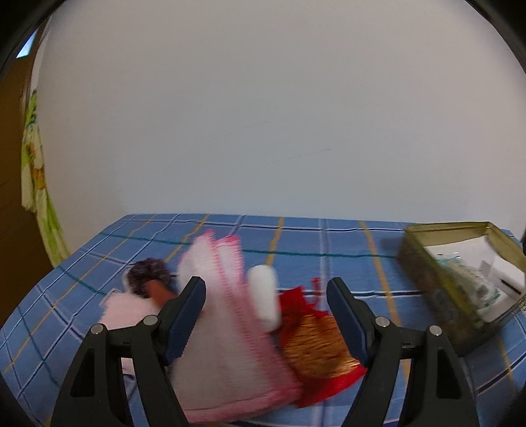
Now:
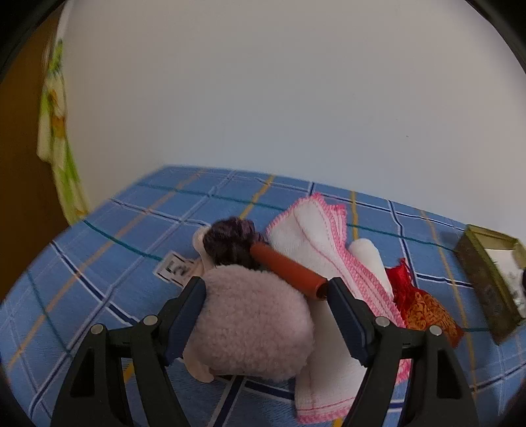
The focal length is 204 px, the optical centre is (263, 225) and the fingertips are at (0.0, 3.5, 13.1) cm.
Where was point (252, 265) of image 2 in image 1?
[158, 294]
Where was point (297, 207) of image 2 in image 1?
[193, 244]
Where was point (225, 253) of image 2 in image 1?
[138, 287]
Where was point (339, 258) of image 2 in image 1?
[216, 286]
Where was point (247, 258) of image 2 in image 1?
[155, 289]
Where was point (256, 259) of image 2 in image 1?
[162, 290]
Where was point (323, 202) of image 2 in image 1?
[214, 237]
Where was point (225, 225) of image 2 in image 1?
[139, 265]
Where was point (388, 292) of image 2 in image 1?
[265, 318]
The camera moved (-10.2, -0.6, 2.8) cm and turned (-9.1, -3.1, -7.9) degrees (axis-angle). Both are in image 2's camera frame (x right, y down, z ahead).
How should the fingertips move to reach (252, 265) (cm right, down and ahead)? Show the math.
In image 1: (158, 294)
Lens distortion: too large to triangulate
Depth ≈ 17.1 cm
Right of the camera = (x − centre x) × depth / focal length = (252 − 263) × 17.1 / 204 = -0.9 cm
Down from the camera = (y − centre y) × depth / focal length = (265 − 225) × 17.1 / 204 = 3.4 cm
From the fingertips = (right, down, depth) − fingertips = (-0.9, 3.4, 17.1) − (0.0, 3.5, 13.1) = (-0.9, -0.1, 4.0) cm
Is that point where the fingertips would close? no
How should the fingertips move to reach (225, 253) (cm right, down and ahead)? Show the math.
In image 1: (138, 287)
Lens distortion: too large to triangulate
Depth ≈ 17.4 cm
Right of the camera ≈ -3.4 cm
Down from the camera ≈ 2.4 cm
From the fingertips = (right, down, depth) − fingertips = (-3.4, 2.4, 17.4) − (0.0, 3.5, 13.1) = (-3.4, -1.1, 4.3) cm
Is that point where the fingertips would close? no
